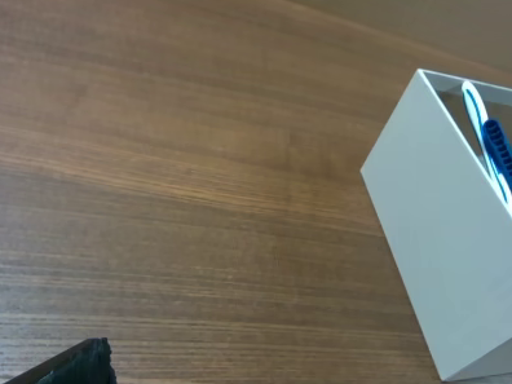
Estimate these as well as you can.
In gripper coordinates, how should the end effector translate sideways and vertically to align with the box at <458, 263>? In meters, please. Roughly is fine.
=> 0.08 m to the right, then 0.06 m down
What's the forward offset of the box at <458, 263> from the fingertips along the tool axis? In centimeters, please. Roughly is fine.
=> 14 cm
